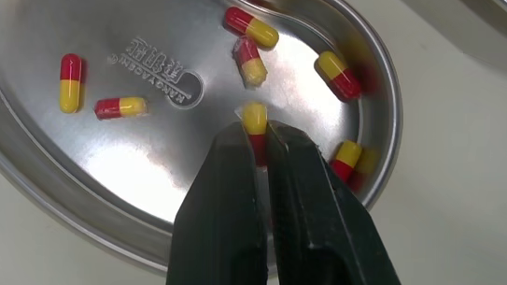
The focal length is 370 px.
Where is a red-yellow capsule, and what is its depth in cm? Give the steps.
Location: (71, 65)
Endpoints: (68, 112), (72, 55)
Size in pixels = √((72 - 68)² + (112 - 55)²) = 57 px
Actual size ≈ 2.2 cm
Depth = focal length × actual size / size in pixels = 370 × 2.2 / 57 = 14.3 cm
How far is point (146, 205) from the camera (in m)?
0.139
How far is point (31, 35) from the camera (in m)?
0.147
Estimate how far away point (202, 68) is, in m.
0.143
